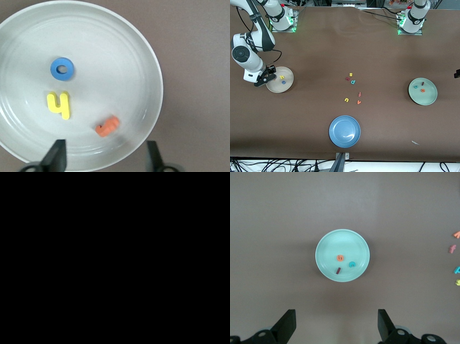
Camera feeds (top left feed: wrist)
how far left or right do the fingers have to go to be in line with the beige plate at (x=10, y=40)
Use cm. 10.3 centimetres to the left
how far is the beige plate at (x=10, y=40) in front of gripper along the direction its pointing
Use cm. 6.5 centimetres
